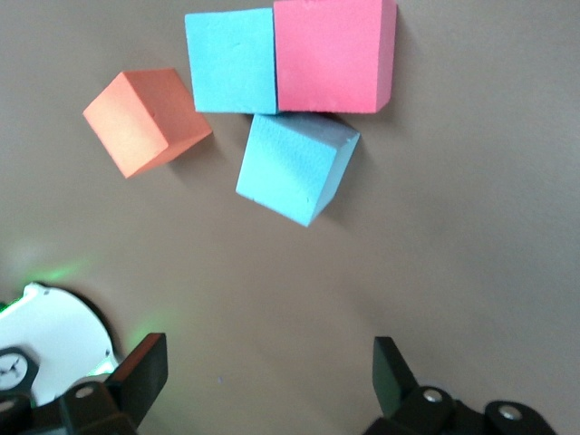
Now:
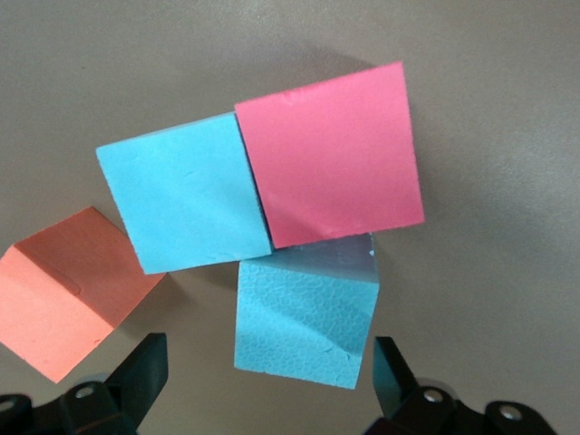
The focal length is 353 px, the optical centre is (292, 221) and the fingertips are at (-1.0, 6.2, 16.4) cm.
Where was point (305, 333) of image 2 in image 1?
[284, 176]
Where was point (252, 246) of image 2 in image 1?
[264, 105]
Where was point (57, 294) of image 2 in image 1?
[140, 112]
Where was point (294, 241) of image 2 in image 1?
[291, 107]
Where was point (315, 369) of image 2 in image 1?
[285, 204]
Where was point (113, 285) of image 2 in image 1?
[175, 122]
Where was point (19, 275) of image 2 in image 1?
[120, 94]
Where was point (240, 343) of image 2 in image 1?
[242, 173]
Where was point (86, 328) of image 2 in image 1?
[152, 141]
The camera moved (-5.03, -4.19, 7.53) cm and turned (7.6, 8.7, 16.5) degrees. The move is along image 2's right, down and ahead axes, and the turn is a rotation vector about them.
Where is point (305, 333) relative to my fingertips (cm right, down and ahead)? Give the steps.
Same point in image 1: (284, 176)
Lens distortion: small
With the camera's turn undone = (284, 176) rotated by (-7.6, -8.7, -16.5) degrees = (225, 234)
Shift in y = 234 - 333 = -99 px
Pixels from centre = 234 - 221 = 13 px
Depth = (focal length * move down - pixels from centre * move ahead) / shift = (353 * (-4.19) - 13 * 7.53) / (-99) = (-1479.07 - 97.89) / (-99) = -1576.96 / (-99) = 15.9 cm
Right of the camera = (x - centre x) * depth / focal length = (305 - 292) * 15.9 / 353 = 0.6 cm
Down from the camera = (y - centre y) * depth / focal length = (333 - 221) * 15.9 / 353 = 5.0 cm
From the fingertips = (right, down, depth) - fingertips = (0.6, 5.0, 15.9) - (-1.0, 6.2, 16.4) = (1.6, -1.2, -0.5) cm
Is that point where the fingertips would close? maybe
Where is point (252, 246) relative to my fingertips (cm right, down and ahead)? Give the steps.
Same point in image 1: (264, 105)
Lens distortion: small
With the camera's turn undone = (264, 105) rotated by (-7.6, -8.7, -16.5) degrees = (186, 172)
Shift in y = 172 - 246 = -74 px
Pixels from centre = 172 - 221 = -49 px
Depth = (focal length * move down - pixels from centre * move ahead) / shift = (353 * (-4.19) - (-49) * 7.53) / (-74) = (-1479.07 - (-368.97)) / (-74) = -1110.1 / (-74) = 15.0 cm
Right of the camera = (x - centre x) * depth / focal length = (252 - 292) * 15.0 / 353 = -1.7 cm
Down from the camera = (y - centre y) * depth / focal length = (246 - 221) * 15.0 / 353 = 1.1 cm
From the fingertips = (right, down, depth) - fingertips = (-1.7, 1.1, 15.0) - (-1.0, 6.2, 16.4) = (-0.7, -5.1, -1.4) cm
Is that point where the fingertips would close? no
